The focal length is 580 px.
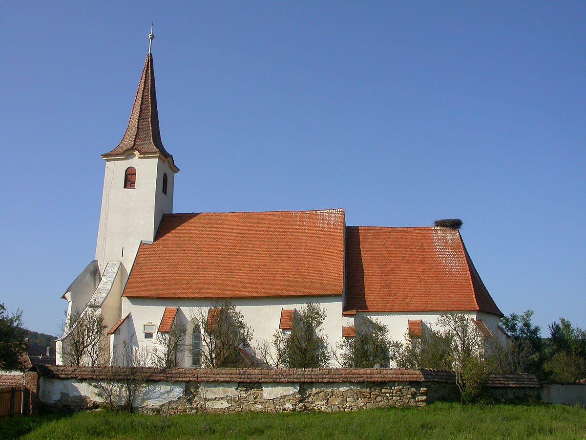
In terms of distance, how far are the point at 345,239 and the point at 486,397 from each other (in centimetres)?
1275

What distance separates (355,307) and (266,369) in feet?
33.0

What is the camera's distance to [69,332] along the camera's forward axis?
960 inches

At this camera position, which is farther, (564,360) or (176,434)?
(564,360)

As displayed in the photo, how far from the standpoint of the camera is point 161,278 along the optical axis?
1055 inches

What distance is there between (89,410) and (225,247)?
12895mm

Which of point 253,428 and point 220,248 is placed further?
point 220,248

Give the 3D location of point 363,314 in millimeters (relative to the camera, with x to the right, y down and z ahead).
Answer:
(3063, 4109, 25266)

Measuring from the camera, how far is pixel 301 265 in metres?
26.7

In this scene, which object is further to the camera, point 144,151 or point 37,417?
point 144,151

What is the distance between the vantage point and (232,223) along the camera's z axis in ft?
97.0

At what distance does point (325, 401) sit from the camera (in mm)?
15672

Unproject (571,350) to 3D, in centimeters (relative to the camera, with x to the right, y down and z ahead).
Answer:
(1511, 709, 3136)

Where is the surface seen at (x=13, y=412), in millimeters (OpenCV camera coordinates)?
(-7642, 5275, 15828)

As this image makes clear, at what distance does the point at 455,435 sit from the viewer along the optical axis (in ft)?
42.9

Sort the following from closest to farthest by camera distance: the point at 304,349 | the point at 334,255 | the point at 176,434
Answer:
1. the point at 176,434
2. the point at 304,349
3. the point at 334,255

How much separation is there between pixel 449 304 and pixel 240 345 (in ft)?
30.1

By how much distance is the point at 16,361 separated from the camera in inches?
1038

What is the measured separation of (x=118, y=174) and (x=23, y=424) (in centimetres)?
1712

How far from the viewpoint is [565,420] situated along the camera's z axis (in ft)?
49.3

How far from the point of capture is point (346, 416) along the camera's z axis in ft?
48.6

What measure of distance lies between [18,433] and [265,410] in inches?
242

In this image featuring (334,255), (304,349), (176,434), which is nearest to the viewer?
(176,434)
